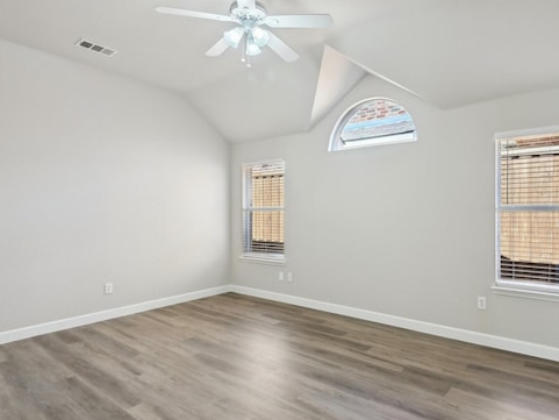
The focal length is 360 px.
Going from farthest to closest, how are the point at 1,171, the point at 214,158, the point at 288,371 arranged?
the point at 214,158
the point at 1,171
the point at 288,371

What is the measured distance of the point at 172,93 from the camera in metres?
5.22

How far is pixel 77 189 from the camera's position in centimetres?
435

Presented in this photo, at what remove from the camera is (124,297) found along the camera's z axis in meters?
4.77

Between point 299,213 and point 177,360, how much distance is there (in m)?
2.48

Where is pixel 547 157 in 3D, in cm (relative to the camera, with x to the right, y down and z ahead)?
(245, -48, 306)

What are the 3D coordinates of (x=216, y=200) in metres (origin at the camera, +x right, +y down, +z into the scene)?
(-0.99, -0.15, 5.87)

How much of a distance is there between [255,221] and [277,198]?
25.0 inches

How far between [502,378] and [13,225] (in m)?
4.77

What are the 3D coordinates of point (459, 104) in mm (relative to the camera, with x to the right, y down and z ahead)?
(1829, -1071, 3465)

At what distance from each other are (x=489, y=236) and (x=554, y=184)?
719 mm

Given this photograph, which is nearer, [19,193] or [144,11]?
[144,11]

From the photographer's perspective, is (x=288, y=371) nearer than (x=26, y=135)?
Yes

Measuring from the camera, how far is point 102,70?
4.51m

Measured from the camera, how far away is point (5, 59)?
3.83 meters

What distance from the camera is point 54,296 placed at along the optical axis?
4176 mm

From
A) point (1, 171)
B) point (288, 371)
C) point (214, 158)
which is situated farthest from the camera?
point (214, 158)

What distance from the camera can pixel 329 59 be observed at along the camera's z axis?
12.3ft

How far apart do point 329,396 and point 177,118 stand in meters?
4.23

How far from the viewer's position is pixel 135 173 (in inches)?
191

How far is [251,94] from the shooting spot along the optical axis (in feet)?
15.4

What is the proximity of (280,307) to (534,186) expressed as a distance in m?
3.35

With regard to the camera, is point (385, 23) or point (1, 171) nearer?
point (385, 23)
